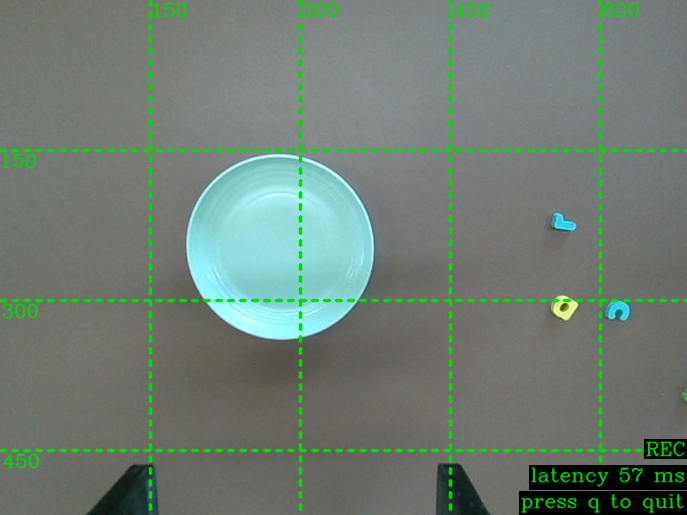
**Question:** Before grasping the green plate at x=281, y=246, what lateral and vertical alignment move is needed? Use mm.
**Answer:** 42 mm to the left and 84 mm up.

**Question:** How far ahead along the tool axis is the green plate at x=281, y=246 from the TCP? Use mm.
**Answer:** 368 mm.

